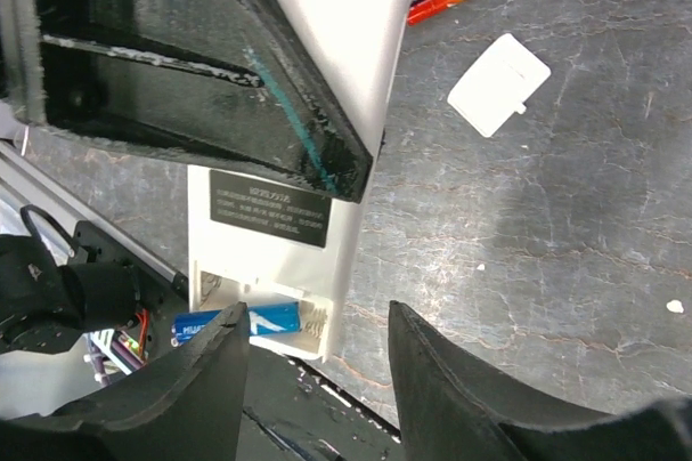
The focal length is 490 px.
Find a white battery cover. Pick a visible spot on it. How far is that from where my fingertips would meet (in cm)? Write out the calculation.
Where the fingertips would meet: pixel (317, 314), depth ≈ 14.9 cm
White battery cover: pixel (496, 85), depth ≈ 28.4 cm
Ahead = object depth − fingertip depth = 28.4 − 14.9 = 13.5 cm
Right of the fingertips ≈ 10.2 cm
Down from the fingertips ≈ -11.6 cm
Straight-line distance = √(ahead² + right² + down²) = √(13.5² + 10.2² + (-11.6)²) = 20.5 cm
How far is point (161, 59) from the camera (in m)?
0.116
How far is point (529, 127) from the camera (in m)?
0.277
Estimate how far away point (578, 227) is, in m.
0.267
